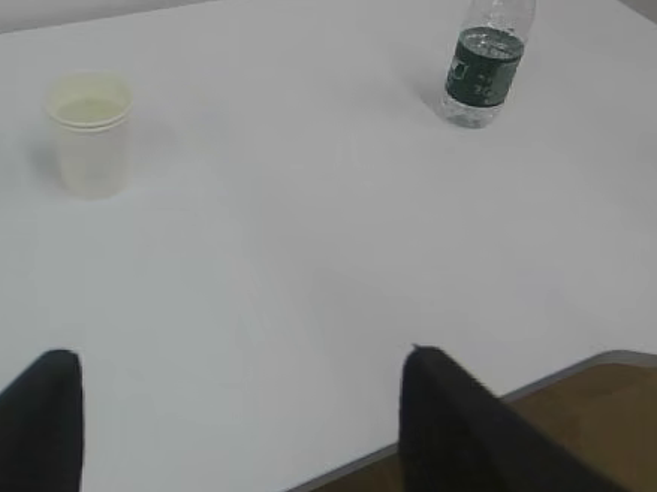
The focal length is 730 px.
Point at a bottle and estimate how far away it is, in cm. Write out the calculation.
Position in the image: (496, 26)
Endpoints: (463, 22), (525, 41)
Size in pixels = sqrt((525 - 463)^2 + (41 - 22)^2) = 65 px
True size ≈ 5.6 cm
Depth = focal length * true size / size in pixels = 730 * 5.6 / 65 = 62.9 cm
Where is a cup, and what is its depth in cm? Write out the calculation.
Position in the image: (87, 103)
Endpoints: (88, 72), (88, 198)
Size in pixels = 198 - 72 = 126 px
True size ≈ 10.3 cm
Depth = focal length * true size / size in pixels = 730 * 10.3 / 126 = 59.7 cm
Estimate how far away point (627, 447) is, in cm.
122.8
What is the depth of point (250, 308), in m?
0.528
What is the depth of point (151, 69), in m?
0.748
